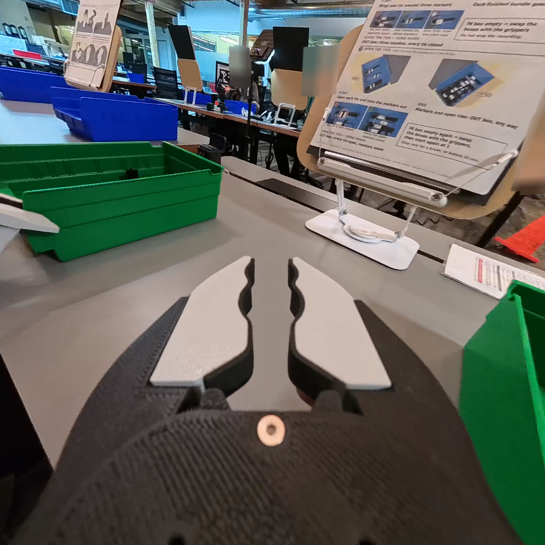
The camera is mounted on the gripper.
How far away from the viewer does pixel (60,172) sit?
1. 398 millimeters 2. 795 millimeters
1.
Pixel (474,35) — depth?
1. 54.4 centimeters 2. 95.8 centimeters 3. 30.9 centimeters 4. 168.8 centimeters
3.
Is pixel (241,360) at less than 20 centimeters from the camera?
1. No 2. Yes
2.
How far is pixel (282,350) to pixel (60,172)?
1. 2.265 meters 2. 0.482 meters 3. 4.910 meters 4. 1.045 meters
2.
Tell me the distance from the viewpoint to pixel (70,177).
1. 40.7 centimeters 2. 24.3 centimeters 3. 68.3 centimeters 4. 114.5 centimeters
1.
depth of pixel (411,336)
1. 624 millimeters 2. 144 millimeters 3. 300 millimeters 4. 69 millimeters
3.
